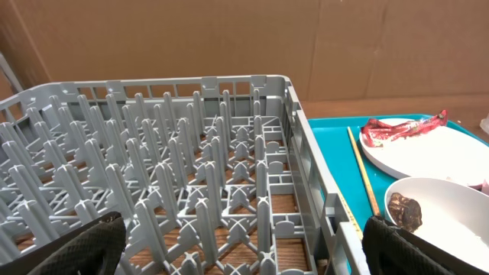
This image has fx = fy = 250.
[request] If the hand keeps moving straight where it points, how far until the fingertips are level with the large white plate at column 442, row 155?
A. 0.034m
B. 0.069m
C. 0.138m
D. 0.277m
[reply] D
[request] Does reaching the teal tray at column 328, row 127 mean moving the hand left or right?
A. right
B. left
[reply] A
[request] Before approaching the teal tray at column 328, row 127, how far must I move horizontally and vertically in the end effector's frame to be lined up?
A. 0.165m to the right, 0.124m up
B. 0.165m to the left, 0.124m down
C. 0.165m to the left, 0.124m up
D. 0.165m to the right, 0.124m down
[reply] D
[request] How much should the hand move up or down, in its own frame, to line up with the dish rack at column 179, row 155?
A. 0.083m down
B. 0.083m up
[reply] A
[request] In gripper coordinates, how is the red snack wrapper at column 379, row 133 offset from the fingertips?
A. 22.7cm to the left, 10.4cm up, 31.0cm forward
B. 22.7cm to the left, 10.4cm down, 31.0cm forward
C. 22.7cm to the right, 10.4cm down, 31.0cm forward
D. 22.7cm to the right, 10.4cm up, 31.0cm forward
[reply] C
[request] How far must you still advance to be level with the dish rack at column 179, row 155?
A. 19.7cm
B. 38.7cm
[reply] A
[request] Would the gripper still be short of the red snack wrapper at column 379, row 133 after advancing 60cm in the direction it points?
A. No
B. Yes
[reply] A
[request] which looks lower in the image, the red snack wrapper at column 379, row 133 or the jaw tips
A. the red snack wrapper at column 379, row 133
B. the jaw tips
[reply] B
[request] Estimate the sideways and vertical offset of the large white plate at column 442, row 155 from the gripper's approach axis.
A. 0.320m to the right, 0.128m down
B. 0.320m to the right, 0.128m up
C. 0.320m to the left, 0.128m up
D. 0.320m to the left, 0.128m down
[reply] A
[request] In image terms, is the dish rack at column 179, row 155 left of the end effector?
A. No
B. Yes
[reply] B
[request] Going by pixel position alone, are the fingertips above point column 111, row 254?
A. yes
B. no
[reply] A
